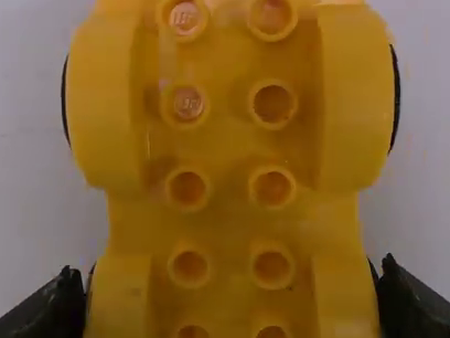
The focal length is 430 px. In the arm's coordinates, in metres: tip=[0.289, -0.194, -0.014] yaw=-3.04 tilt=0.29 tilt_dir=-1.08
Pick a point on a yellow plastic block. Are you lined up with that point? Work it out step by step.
Yellow plastic block: pixel (229, 102)
Going straight down, the gripper lands at: (223, 293)
Error right in the picture ≈ 0.002 m
Error up in the picture ≈ 0.043 m
Picture right, in the arm's axes = (cos(yaw), sin(yaw)) = (cos(-3.04), sin(-3.04)) = (-0.995, -0.101)
Picture up, in the arm's axes = (-sin(yaw), cos(yaw)) = (0.101, -0.995)
Move = error right × picture right + error up × picture up = 0.002 × (-0.995, -0.101) + 0.043 × (0.101, -0.995) = (0.002, -0.043) m
Goal = tip + move = (0.289, -0.194) + (0.002, -0.043) = (0.291, -0.237) m
Length of the move = √(0.002² + (-0.043)²) = 0.043 m
Lined up (within 0.02 m)? 0.043 ≥ 0.02, so no
